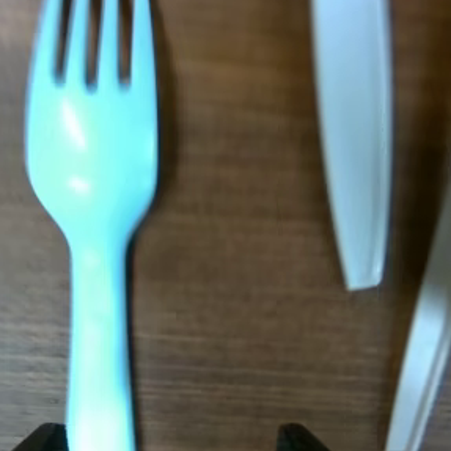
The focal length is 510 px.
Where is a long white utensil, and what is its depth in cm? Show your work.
Position in the image: (355, 77)
Opposite edges: (321, 137), (390, 133)
Span in pixels = sqrt((390 - 321)^2 + (137 - 133)^2) = 69 px
True span ≈ 1.4 cm
Depth = focal length * true span / span in pixels = 510 * 1.4 / 69 = 10.3 cm
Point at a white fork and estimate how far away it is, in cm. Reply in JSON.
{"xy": [90, 123], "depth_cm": 10.0}
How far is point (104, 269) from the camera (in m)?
0.115
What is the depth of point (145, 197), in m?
0.107
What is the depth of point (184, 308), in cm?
12.3
